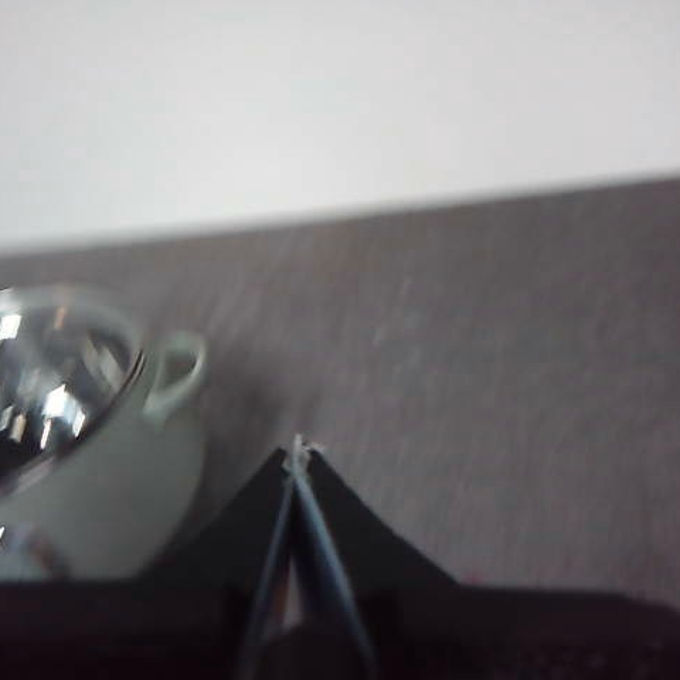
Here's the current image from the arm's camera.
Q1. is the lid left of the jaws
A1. yes

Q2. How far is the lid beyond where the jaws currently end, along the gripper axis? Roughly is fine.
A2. 13in

